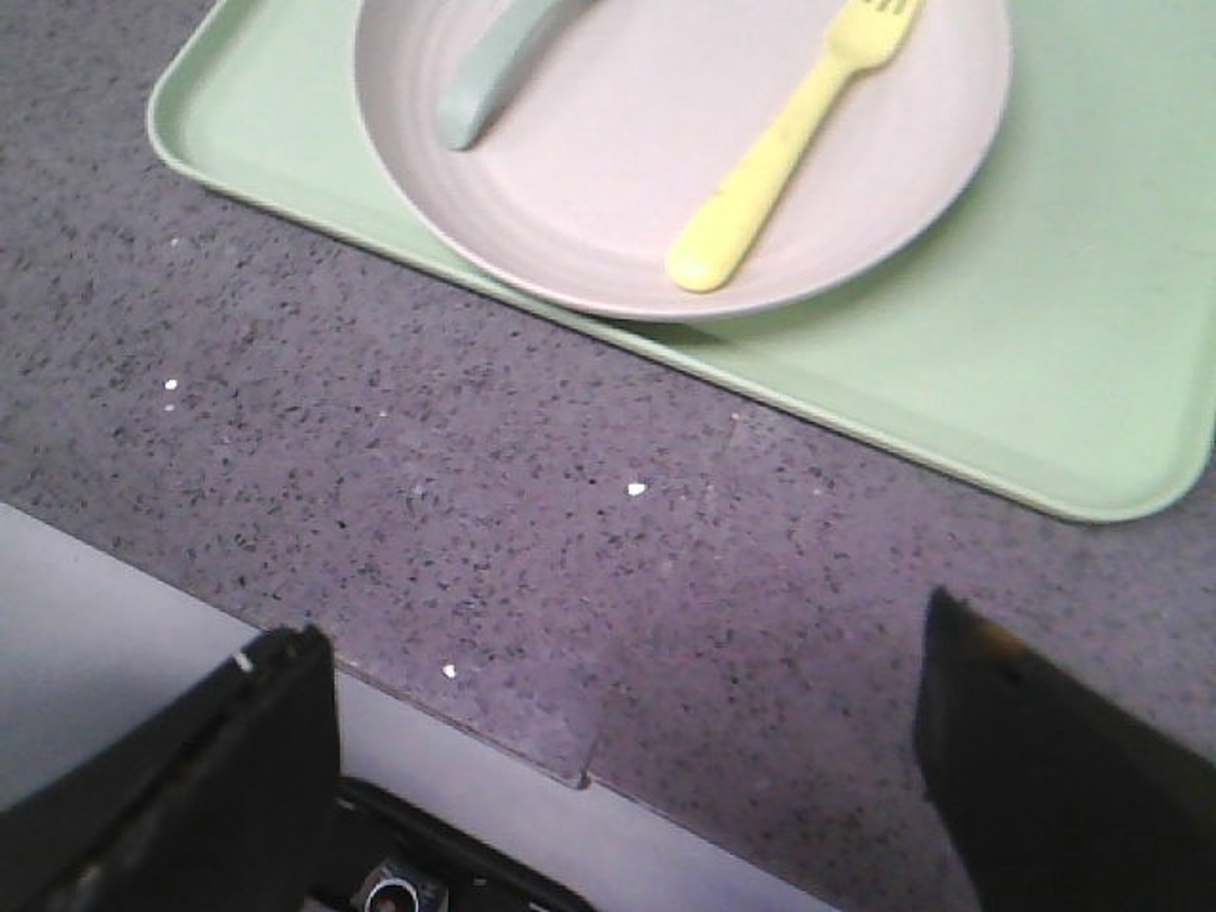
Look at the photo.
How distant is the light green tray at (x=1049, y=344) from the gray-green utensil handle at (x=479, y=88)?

about 216 millimetres

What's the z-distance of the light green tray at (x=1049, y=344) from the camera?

about 304 millimetres

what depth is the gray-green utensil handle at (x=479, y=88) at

about 342 millimetres

